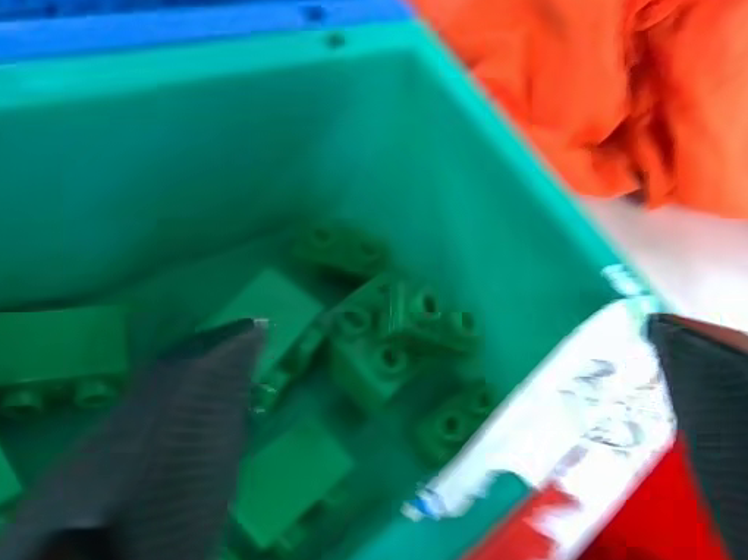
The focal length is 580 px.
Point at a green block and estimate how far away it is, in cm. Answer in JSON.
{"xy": [297, 471], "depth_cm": 15.2}
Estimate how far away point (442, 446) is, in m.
0.174
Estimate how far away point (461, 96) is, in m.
0.163
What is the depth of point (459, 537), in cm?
10.9
